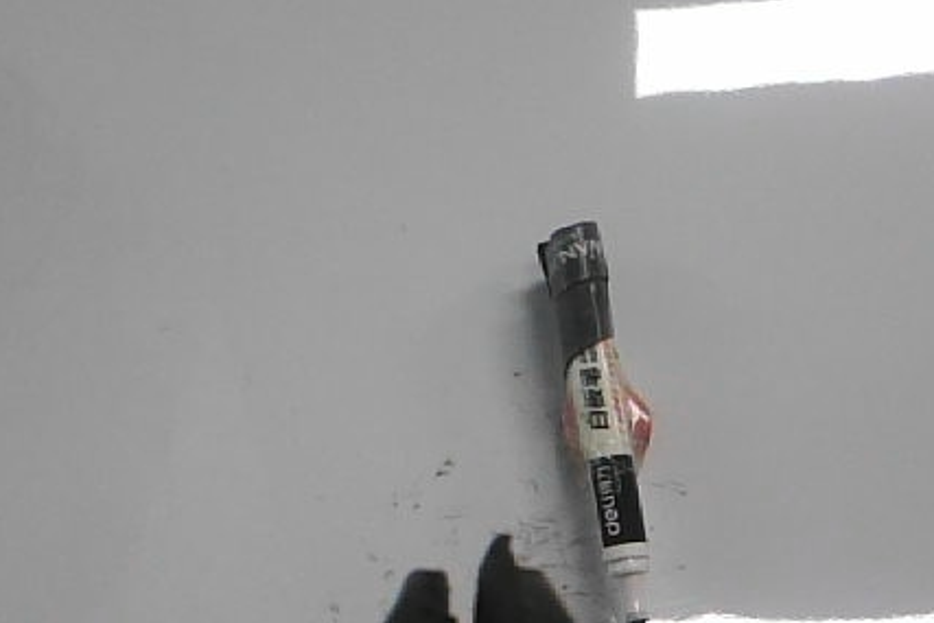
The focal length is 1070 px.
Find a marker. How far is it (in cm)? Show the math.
Pixel: (606, 422)
Edges: (555, 232), (648, 569)
Apparent span = sqrt((648 - 555)^2 + (569 - 232)^2) = 350 px
Physical span: about 11.3 cm
Depth = focal length * physical span / apparent span = 1070 * 11.3 / 350 = 34.5 cm
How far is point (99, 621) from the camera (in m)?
0.355
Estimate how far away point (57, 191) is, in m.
0.399
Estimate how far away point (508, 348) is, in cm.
37.5
